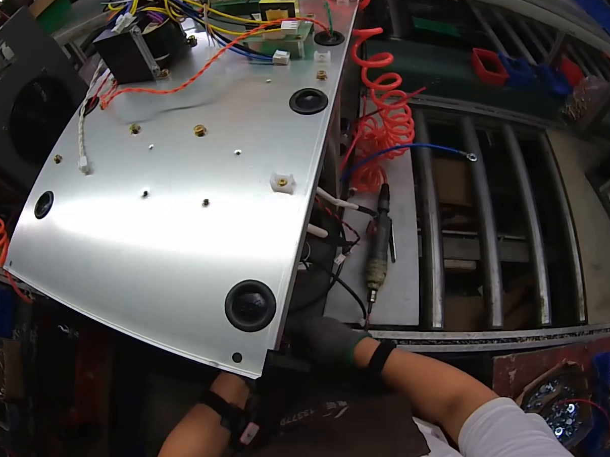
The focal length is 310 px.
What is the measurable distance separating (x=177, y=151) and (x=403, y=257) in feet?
1.651

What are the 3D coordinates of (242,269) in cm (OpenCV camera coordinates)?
(-3.7, 2.4, 18.0)

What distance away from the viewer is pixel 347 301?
0.580 m

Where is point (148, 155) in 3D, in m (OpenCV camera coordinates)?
(-0.127, -0.061, 0.226)

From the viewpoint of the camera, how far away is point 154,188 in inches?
8.33

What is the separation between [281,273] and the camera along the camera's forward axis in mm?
179

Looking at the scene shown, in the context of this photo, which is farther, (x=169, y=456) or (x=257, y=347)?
(x=169, y=456)

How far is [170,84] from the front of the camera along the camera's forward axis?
0.898 feet

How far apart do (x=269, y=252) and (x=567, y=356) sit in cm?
72.4

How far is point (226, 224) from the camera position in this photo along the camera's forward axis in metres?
0.194

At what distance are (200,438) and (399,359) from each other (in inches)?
11.14

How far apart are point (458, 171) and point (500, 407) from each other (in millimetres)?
1040

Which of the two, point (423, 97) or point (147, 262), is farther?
point (423, 97)

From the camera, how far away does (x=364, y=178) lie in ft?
2.067

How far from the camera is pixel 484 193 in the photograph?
2.209ft

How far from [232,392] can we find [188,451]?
111 mm

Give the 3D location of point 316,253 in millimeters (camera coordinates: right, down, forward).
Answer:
(21, 45, 566)

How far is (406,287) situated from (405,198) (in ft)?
0.653

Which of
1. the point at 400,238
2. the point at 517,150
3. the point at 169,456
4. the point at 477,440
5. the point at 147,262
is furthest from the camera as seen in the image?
the point at 517,150

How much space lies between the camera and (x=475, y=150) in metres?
0.715

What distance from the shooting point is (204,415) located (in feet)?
1.090

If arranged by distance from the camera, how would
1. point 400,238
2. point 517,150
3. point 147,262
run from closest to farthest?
1. point 147,262
2. point 400,238
3. point 517,150
